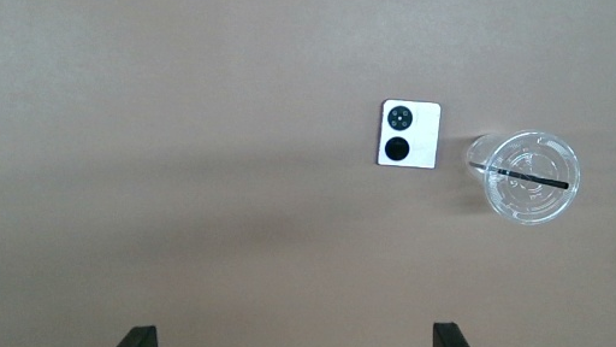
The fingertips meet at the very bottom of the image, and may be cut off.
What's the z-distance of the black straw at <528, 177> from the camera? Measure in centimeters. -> 48.2 centimeters.
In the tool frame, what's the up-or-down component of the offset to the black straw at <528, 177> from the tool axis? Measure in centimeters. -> 0.7 centimeters up.
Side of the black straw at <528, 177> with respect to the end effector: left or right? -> Right.
